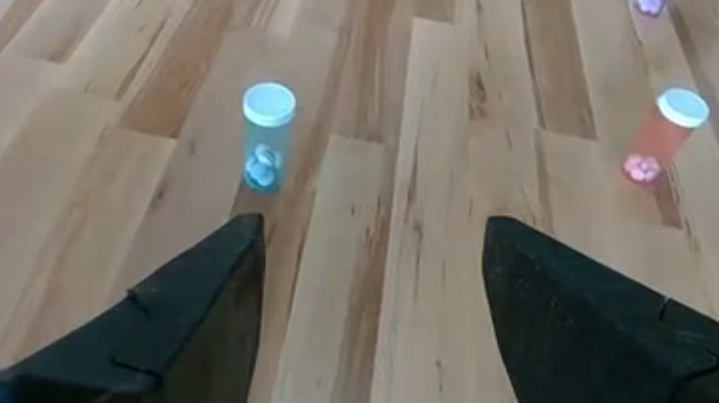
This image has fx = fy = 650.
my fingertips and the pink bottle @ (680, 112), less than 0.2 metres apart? No.
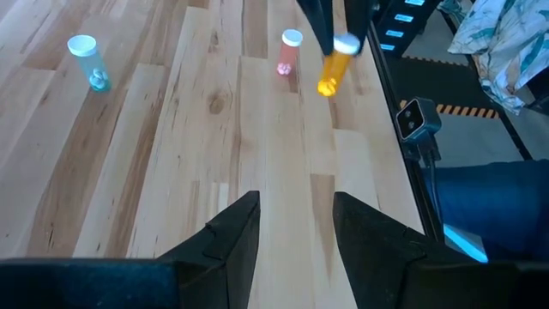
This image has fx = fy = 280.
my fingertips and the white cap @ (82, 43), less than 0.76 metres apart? Yes.
